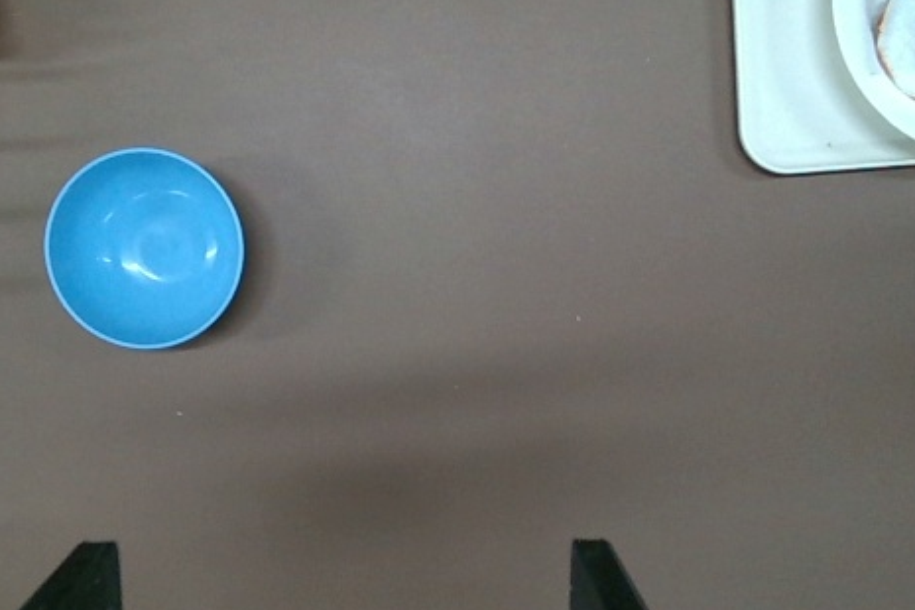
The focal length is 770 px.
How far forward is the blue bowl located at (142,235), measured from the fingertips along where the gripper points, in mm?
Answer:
Approx. 388 mm.
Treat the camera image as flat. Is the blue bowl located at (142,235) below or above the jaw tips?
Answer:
Above.
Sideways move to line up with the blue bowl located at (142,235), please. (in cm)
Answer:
17.2 cm to the left.
